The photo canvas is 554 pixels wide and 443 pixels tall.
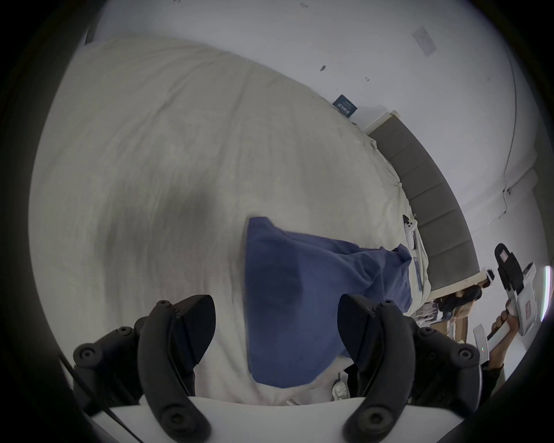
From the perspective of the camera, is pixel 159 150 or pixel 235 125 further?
pixel 235 125

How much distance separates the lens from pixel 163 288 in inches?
4.10

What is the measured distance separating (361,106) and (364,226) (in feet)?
3.548

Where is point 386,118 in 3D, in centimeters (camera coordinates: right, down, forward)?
(79.9, -75.6, 86.1)

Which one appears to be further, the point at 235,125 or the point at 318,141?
the point at 318,141

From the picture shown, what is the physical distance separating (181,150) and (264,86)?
390 millimetres

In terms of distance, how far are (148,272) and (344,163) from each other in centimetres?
47.6

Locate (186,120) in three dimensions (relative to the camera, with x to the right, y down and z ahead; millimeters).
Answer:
(-127, -143, 177)

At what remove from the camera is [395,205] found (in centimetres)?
56.6

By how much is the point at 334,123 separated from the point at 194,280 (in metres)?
0.708

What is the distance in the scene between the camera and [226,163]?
0.190 m

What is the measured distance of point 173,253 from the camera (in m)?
0.120

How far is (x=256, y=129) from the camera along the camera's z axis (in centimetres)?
25.2

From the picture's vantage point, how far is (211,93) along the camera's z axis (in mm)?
229

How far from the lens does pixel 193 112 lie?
0.189m

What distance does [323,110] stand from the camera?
0.592 m

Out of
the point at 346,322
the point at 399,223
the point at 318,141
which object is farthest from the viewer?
the point at 399,223

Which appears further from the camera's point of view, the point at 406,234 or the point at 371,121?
the point at 371,121

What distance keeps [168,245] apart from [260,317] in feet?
0.355

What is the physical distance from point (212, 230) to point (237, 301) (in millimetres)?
72

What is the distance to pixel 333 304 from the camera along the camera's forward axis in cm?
18.9

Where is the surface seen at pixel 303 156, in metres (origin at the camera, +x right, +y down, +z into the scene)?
(0.051, -0.128, 0.301)

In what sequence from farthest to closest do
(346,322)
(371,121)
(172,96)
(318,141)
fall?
1. (371,121)
2. (318,141)
3. (172,96)
4. (346,322)
